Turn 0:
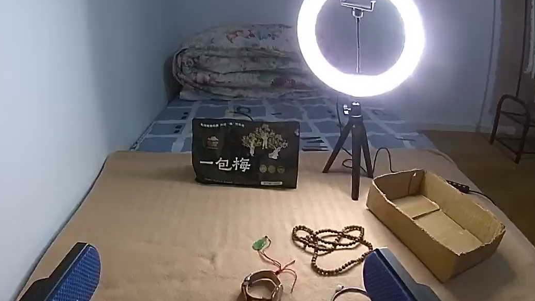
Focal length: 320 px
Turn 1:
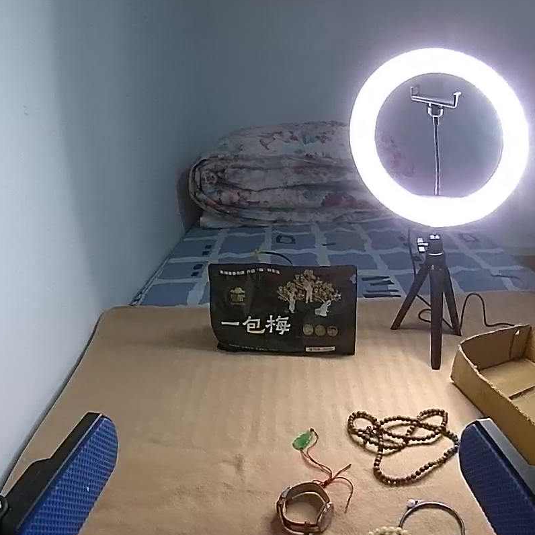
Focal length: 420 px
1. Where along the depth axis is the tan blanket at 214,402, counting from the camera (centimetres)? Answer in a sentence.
The tan blanket at 214,402 is at a depth of 56.9 centimetres.
